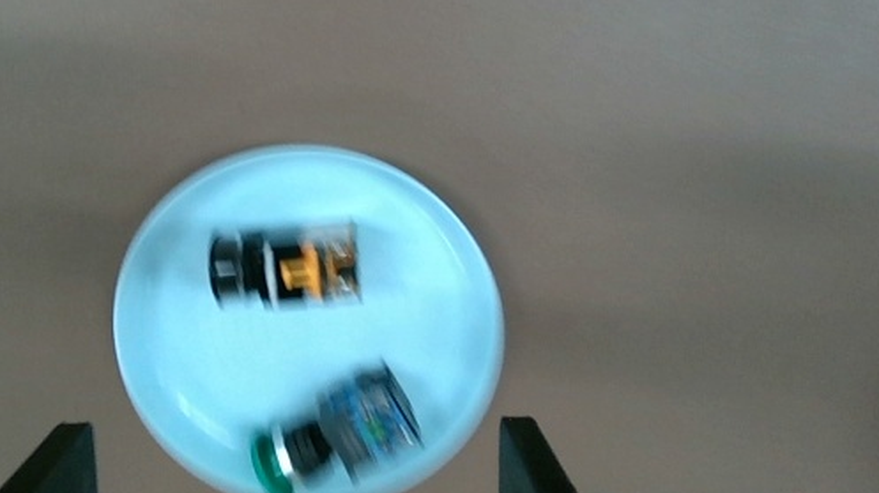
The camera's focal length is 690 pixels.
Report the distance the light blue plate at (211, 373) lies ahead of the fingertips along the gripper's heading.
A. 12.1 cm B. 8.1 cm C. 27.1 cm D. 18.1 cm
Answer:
D
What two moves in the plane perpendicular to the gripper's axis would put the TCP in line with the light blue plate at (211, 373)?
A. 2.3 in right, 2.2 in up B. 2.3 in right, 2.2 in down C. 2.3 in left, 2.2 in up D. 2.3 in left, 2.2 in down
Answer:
D
